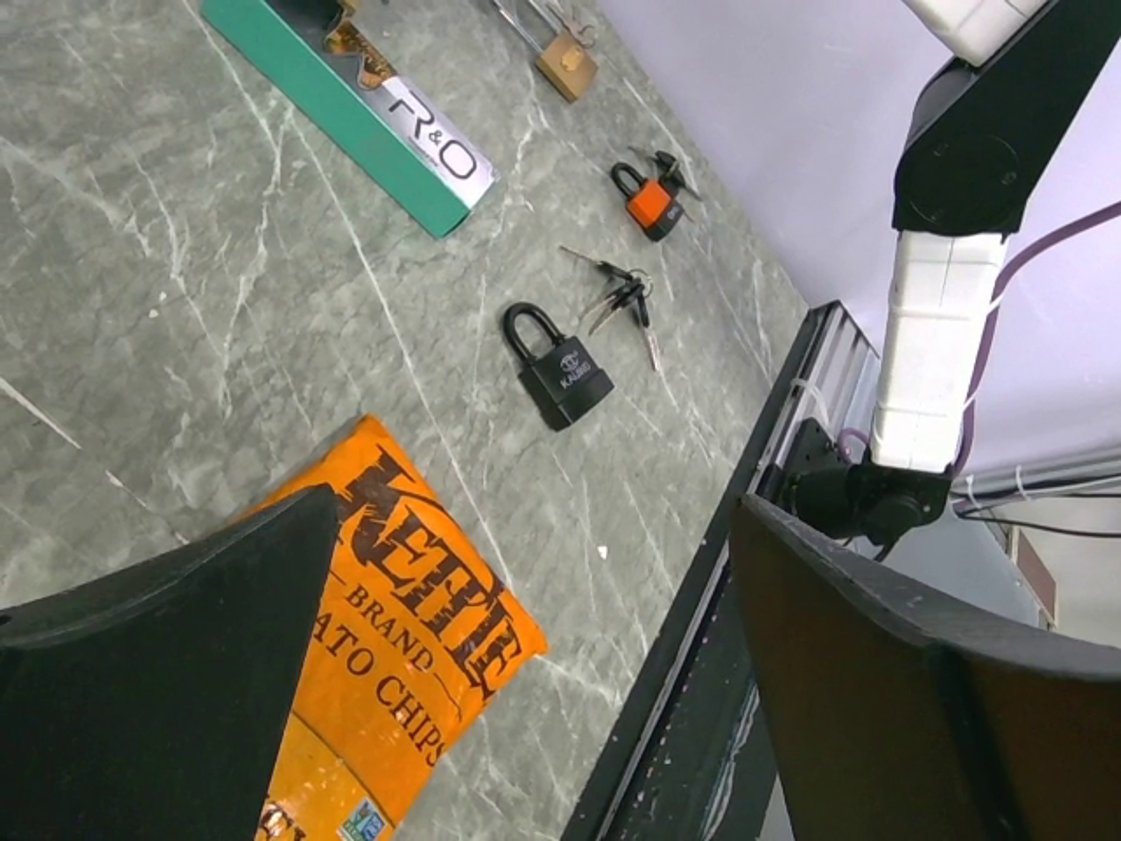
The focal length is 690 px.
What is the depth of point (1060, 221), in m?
0.632
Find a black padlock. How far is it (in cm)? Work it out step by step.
Position in the image: (566, 384)
Opposite edges: (520, 381), (576, 339)
Size in the image = √((576 - 520)² + (381 - 339)²) = 70 px
Actual size ≈ 5.0 cm
Depth = focal length × actual size / size in the image = 690 × 5.0 / 70 = 49.3 cm
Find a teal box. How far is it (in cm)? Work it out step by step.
Position in the image: (305, 44)
Opposite edges: (319, 125), (383, 58)
Size in the image = √((383 - 319)² + (125 - 58)²) = 93 px
Actual size ≈ 5.7 cm
Depth = focal length × actual size / size in the image = 690 × 5.7 / 93 = 42.3 cm
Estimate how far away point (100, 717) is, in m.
0.074
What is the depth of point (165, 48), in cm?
37.6
